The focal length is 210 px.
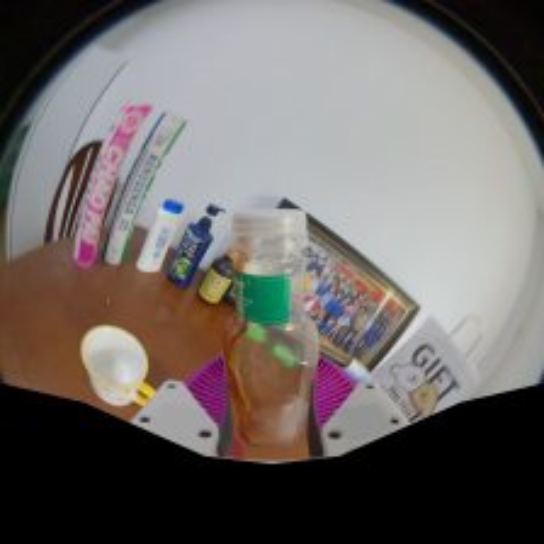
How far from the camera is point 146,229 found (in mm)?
673

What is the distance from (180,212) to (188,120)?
0.391 metres

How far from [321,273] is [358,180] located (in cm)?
31.5

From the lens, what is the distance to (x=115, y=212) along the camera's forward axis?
0.375 metres

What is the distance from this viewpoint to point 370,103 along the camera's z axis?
18.97 inches

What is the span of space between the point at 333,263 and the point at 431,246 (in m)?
0.416

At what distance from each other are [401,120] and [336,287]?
0.654 m

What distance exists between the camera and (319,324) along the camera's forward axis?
2.105 ft

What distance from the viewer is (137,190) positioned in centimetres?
36.7

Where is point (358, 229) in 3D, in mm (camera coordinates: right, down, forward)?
(271, -132, 633)

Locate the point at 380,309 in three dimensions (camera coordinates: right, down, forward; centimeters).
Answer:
(35.8, 13.0, 64.1)

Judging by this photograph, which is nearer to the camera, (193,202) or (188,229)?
(188,229)

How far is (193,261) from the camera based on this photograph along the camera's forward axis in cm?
51.5

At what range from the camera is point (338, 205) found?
615 millimetres

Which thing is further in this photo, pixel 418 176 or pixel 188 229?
pixel 418 176

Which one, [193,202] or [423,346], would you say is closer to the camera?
[423,346]

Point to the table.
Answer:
(74, 304)

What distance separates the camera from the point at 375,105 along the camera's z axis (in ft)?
1.583
